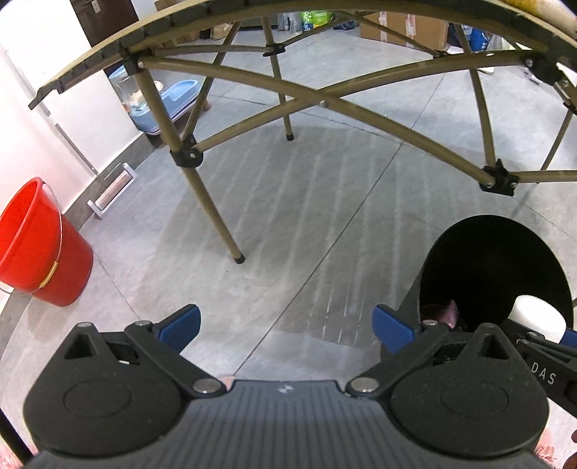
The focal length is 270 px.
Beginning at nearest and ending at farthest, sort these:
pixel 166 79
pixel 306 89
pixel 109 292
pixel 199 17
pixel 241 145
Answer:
pixel 199 17
pixel 306 89
pixel 109 292
pixel 241 145
pixel 166 79

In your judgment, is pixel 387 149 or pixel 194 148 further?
pixel 387 149

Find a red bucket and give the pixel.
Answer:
(36, 242)

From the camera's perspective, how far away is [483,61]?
0.14 meters

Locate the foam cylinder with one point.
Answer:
(539, 319)

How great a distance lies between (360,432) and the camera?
1.71 inches

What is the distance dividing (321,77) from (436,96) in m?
0.50

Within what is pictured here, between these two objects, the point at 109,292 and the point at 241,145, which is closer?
the point at 109,292

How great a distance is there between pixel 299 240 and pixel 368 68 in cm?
96.7

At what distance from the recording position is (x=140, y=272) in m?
0.63

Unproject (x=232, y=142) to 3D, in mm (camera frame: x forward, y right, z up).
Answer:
(841, -181, 328)

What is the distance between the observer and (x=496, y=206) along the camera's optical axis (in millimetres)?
549

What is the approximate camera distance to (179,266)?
0.62 m

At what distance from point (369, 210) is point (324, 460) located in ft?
2.02

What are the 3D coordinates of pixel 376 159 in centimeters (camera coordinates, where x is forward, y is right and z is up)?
(69.4, 24.8, 22.6)

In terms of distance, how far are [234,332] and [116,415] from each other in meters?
0.50

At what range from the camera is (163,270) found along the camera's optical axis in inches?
24.51

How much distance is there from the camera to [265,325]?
0.51 metres

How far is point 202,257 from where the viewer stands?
62.2cm

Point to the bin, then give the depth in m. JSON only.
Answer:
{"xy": [494, 260], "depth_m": 0.290}
